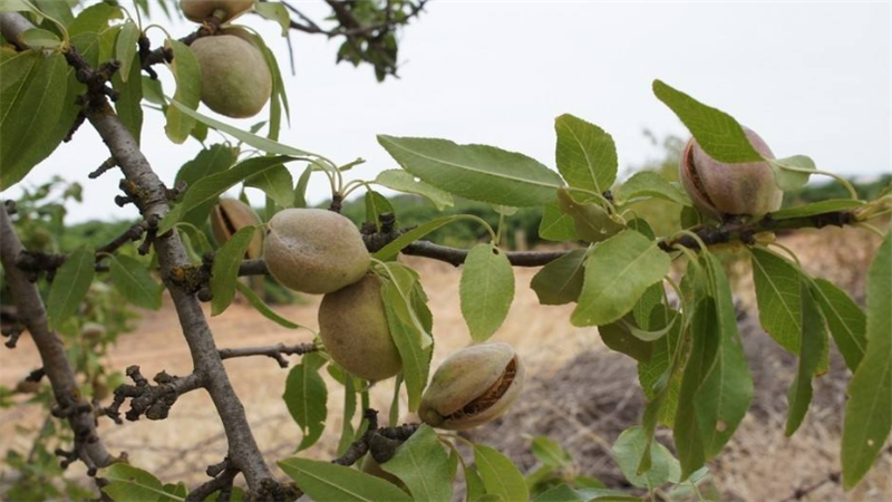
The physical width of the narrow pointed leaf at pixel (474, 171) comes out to 2 centimetres.
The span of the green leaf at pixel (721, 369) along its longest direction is 6 centimetres.
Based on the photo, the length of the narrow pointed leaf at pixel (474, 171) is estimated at 7 centimetres.
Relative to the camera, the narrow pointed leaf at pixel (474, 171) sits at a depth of 48 centimetres.
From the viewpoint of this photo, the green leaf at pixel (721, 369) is 44 centimetres away.
